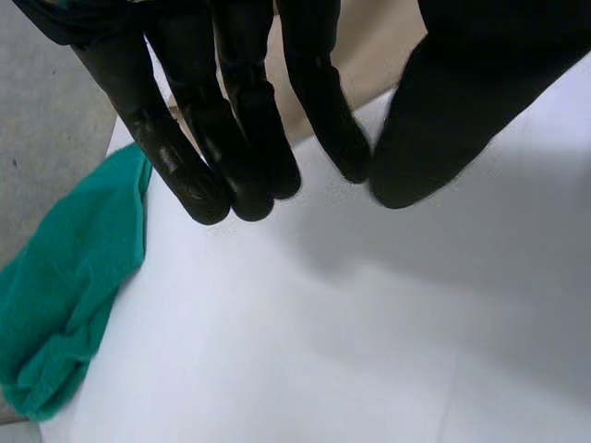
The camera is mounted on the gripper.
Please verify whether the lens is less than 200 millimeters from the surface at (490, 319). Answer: Yes
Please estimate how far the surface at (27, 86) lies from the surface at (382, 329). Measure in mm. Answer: My estimate is 531 millimeters.
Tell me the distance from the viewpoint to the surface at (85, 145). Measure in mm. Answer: Depth: 514 millimeters.
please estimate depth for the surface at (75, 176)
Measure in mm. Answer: Around 513 millimeters.
